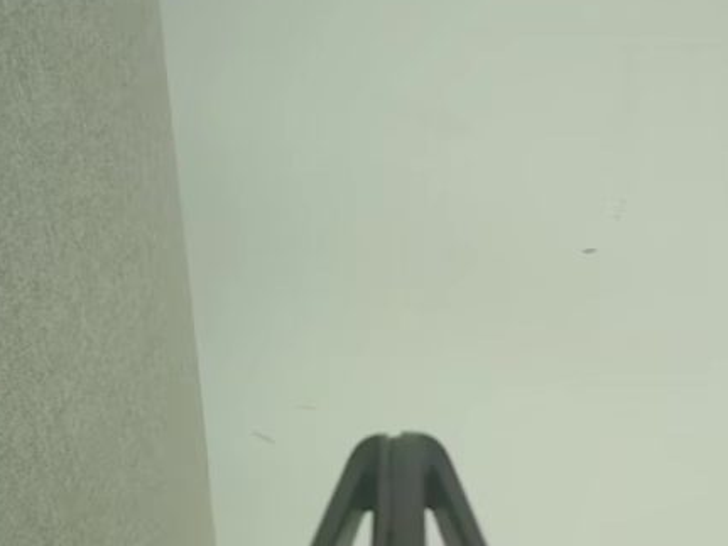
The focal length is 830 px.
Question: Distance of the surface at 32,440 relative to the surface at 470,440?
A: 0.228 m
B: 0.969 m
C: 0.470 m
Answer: C: 0.470 m

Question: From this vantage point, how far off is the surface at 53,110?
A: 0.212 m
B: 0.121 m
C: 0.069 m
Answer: A: 0.212 m

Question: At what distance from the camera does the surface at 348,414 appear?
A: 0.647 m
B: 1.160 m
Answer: A: 0.647 m

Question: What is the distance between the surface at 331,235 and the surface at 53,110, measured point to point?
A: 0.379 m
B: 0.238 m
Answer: A: 0.379 m

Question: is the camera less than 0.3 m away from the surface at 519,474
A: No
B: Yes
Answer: A: No

